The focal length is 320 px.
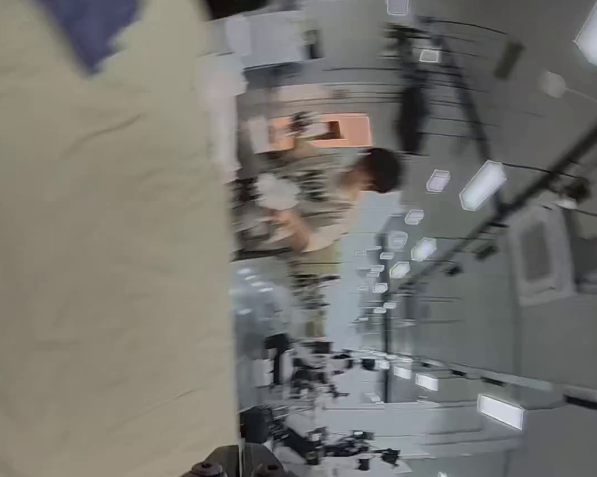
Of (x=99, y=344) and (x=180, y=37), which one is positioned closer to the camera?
(x=99, y=344)

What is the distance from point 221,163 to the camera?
2.673ft

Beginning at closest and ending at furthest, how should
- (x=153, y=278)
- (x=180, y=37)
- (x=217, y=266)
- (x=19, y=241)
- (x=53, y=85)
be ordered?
(x=19, y=241)
(x=53, y=85)
(x=153, y=278)
(x=180, y=37)
(x=217, y=266)

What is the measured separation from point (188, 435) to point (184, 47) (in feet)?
2.700

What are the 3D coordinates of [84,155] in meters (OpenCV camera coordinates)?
(-0.248, -0.114, 0.323)

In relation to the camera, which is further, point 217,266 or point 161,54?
point 217,266

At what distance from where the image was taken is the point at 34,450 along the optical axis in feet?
0.633

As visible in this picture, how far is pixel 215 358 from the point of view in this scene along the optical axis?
2.418 ft

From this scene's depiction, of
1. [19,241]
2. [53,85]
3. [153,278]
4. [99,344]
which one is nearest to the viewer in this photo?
[19,241]

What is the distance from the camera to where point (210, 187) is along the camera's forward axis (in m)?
0.734

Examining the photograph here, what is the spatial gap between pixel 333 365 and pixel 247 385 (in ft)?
5.101

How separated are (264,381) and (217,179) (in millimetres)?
3136

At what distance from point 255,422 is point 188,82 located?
2581 millimetres

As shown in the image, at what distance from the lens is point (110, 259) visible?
14.53 inches

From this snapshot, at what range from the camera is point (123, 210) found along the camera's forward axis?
1.326 feet

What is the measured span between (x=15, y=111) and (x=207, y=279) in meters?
0.547

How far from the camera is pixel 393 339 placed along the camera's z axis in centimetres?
498.6

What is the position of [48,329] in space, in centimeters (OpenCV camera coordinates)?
(-25.8, 8.3, 25.2)

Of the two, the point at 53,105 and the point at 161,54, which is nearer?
the point at 53,105

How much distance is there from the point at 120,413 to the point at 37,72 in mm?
449

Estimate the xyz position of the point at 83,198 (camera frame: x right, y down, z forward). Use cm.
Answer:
(-24.9, -6.0, 32.3)

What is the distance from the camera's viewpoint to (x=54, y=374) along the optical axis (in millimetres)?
249

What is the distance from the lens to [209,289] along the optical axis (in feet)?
2.361
